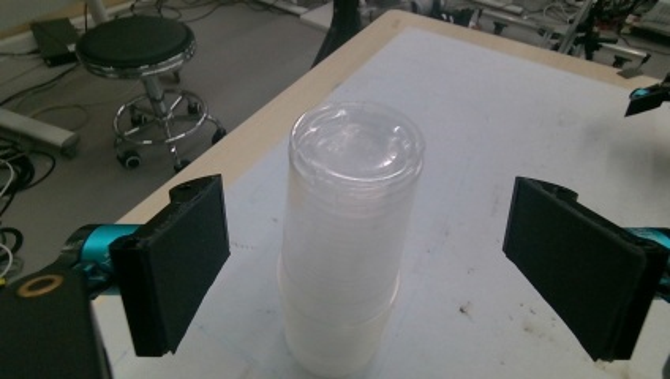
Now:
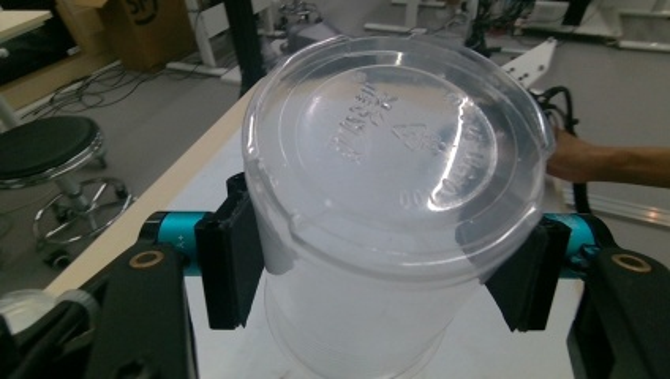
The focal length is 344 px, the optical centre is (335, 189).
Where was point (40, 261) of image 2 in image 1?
[114, 156]
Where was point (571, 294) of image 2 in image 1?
out of view
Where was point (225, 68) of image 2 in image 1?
[305, 8]
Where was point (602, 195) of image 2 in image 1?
out of view
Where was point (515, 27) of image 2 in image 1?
[625, 24]
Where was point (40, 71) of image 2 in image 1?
out of view
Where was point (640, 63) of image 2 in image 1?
out of view
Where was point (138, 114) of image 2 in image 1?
[214, 37]
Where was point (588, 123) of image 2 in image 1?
out of view
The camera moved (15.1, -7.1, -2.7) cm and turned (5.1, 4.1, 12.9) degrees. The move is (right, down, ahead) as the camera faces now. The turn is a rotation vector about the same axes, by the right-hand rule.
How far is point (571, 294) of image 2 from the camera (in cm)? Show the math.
Same point in image 1: out of view, so can't triangulate
Estimated depth: about 35.1 cm
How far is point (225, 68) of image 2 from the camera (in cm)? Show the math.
Same point in image 1: (305, 8)
Lens distortion: small
With the camera's turn undone = (305, 8) rotated by (-5.1, -4.1, -12.9) degrees = (247, 57)
Disparity in x = 247 - 225 = 22 px
Pixels from centre = 247 - 335 = -88 px
Depth = (focal length * move right - pixels from centre * move ahead) / disparity = (344 * 15.1 - (-88) * (-2.7)) / 22 = (5194.4 - 237.6) / 22 = 4956.8 / 22 = 225.3 cm
